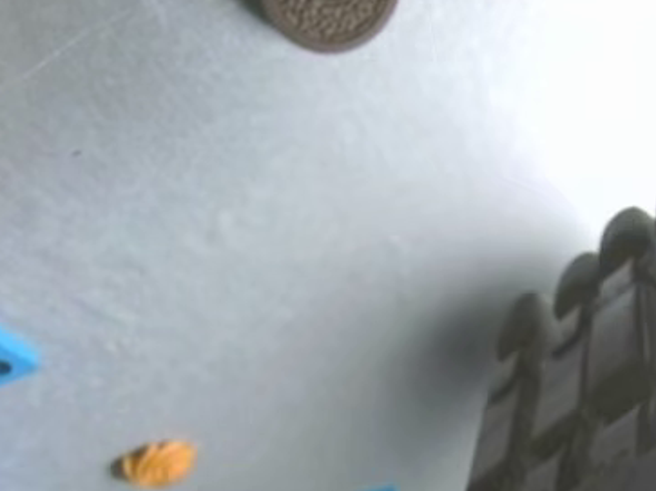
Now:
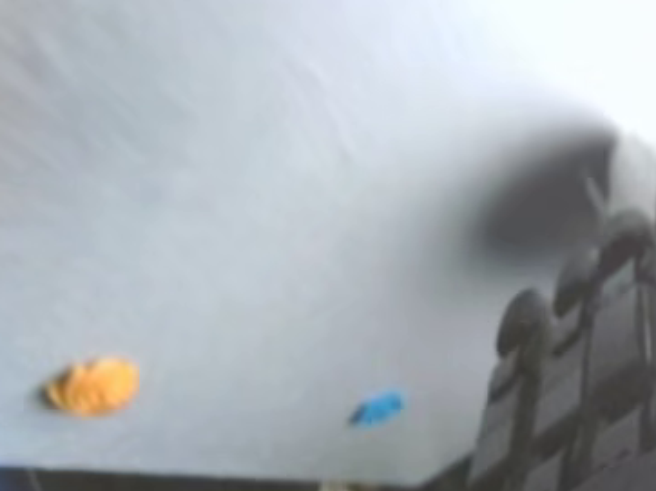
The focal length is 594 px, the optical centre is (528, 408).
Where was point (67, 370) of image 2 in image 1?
[143, 448]
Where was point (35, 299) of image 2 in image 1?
[144, 390]
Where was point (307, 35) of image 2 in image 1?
[400, 226]
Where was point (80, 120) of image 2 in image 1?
[229, 271]
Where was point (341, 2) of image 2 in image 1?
[428, 207]
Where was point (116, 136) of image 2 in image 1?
[250, 282]
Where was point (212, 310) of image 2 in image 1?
[271, 408]
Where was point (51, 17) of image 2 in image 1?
[236, 209]
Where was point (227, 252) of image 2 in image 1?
[297, 365]
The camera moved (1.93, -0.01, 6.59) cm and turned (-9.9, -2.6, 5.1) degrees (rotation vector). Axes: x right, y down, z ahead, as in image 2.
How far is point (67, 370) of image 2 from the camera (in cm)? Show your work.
Match in image 1: (143, 448)
Lens distortion: small
Without the rotation = (143, 448) rotated by (9.9, 2.6, -5.1) degrees = (181, 378)
Disparity in x = 181 - 67 = 114 px
Pixels from centre = 181 - 528 = -347 px
Depth = (focal length * move right - pixels from centre * move ahead) / disparity = (594 * 1.93 - (-347) * 6.59) / 114 = (1146.42 - (-2286.73)) / 114 = 3433.15 / 114 = 30.1 cm
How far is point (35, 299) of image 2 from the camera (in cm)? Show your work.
Match in image 1: (144, 390)
Lens distortion: small
Without the rotation = (144, 390) rotated by (9.9, 2.6, -5.1) degrees = (171, 321)
Disparity in x = 171 - 35 = 136 px
Pixels from centre = 171 - 528 = -357 px
Depth = (focal length * move right - pixels from centre * move ahead) / disparity = (594 * 1.93 - (-357) * 6.59) / 136 = (1146.42 - (-2352.63)) / 136 = 3499.05 / 136 = 25.7 cm
